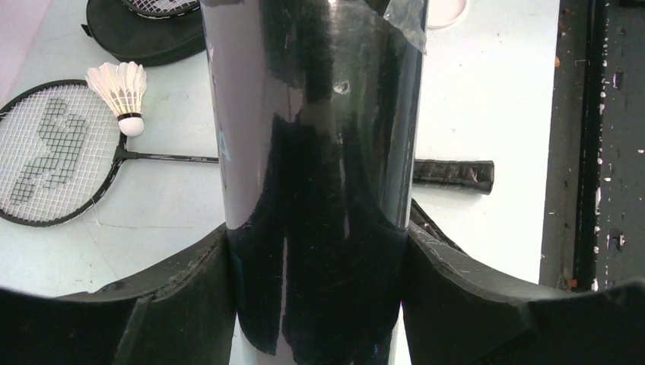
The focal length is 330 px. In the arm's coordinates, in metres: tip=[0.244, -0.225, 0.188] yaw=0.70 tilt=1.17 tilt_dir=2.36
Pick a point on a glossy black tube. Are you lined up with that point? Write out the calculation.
Glossy black tube: pixel (314, 65)
Spot straight below the gripper: (320, 222)
Error right in the picture ≈ 0.018 m
Error up in the picture ≈ 0.021 m
Picture right, in the arm's axes = (cos(yaw), sin(yaw)) = (cos(0.70), sin(0.70)) = (0.765, 0.644)
Picture up, in the arm's axes = (-sin(yaw), cos(yaw)) = (-0.644, 0.765)
Move = error right · picture right + error up · picture up = 0.018 · (0.765, 0.644) + 0.021 · (-0.644, 0.765) = (0.000, 0.028) m
Goal = tip + move = (0.244, -0.225) + (0.000, 0.028) = (0.244, -0.197) m
Distance to move = √(0.000² + 0.028²) = 0.028 m
Lined up (within 0.02 m)? 0.028 ≥ 0.02, so no
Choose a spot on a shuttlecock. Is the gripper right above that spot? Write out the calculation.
Shuttlecock: pixel (117, 81)
Spot straight below the gripper: (320, 222)
Error right in the picture ≈ -0.272 m
Error up in the picture ≈ 0.196 m
Picture right, in the arm's axes = (cos(yaw), sin(yaw)) = (cos(0.70), sin(0.70)) = (0.765, 0.644)
Picture up, in the arm's axes = (-sin(yaw), cos(yaw)) = (-0.644, 0.765)
Move = error right · picture right + error up · picture up = -0.272 · (0.765, 0.644) + 0.196 · (-0.644, 0.765) = (-0.334, -0.025) m
Goal = tip + move = (0.244, -0.225) + (-0.334, -0.025) = (-0.090, -0.250) m
Distance to move = √((-0.334)² + (-0.025)²) = 0.335 m
Lined up (within 0.02 m)? 0.335 ≥ 0.02, so no
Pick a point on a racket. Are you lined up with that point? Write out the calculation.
Racket: pixel (63, 151)
Spot straight below the gripper: (320, 222)
Error right in the picture ≈ -0.381 m
Error up in the picture ≈ 0.134 m
Picture right, in the arm's axes = (cos(yaw), sin(yaw)) = (cos(0.70), sin(0.70)) = (0.765, 0.644)
Picture up, in the arm's axes = (-sin(yaw), cos(yaw)) = (-0.644, 0.765)
Move = error right · picture right + error up · picture up = -0.381 · (0.765, 0.644) + 0.134 · (-0.644, 0.765) = (-0.378, -0.143) m
Goal = tip + move = (0.244, -0.225) + (-0.378, -0.143) = (-0.134, -0.368) m
Distance to move = √((-0.378)² + (-0.143)²) = 0.404 m
Lined up (within 0.02 m)? 0.404 ≥ 0.02, so no
